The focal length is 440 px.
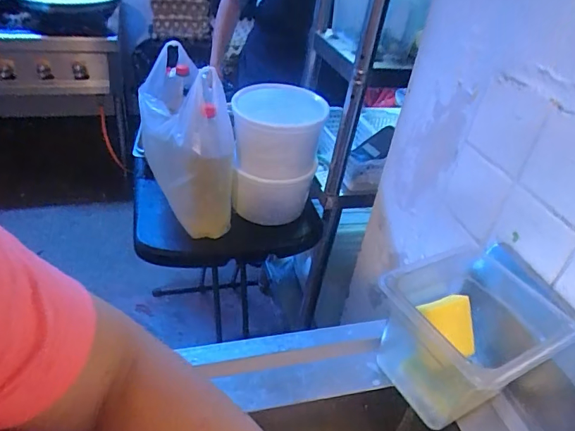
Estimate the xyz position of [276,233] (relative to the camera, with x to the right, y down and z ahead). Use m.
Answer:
(-0.026, 0.041, 1.007)

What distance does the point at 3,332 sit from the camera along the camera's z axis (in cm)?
20.9

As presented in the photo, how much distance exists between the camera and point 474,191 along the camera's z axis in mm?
650

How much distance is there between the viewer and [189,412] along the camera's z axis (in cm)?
28.7

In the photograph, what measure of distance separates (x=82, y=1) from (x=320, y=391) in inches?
79.82

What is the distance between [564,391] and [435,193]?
33.2 centimetres

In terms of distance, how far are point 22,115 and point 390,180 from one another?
6.647 feet

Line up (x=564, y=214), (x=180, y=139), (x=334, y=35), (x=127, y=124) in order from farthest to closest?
(x=127, y=124), (x=334, y=35), (x=180, y=139), (x=564, y=214)

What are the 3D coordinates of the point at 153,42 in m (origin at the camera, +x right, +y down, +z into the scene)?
(-0.745, -0.962, 2.404)

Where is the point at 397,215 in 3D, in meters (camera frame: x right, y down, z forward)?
(0.205, -0.001, 0.839)

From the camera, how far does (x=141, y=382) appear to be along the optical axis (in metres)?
0.28

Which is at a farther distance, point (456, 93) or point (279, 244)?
point (279, 244)

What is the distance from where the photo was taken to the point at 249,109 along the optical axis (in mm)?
962

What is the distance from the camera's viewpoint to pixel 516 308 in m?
0.54

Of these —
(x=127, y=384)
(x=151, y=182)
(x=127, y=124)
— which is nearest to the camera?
(x=127, y=384)

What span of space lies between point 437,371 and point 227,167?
0.54 metres

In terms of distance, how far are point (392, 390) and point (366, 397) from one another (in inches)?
1.33

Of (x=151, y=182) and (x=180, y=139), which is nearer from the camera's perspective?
(x=180, y=139)

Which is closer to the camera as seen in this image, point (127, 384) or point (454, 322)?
point (127, 384)

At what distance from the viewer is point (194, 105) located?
0.85m

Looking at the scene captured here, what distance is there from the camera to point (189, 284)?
1704mm

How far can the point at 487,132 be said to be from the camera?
23.66 inches

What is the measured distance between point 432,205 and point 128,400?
609 millimetres
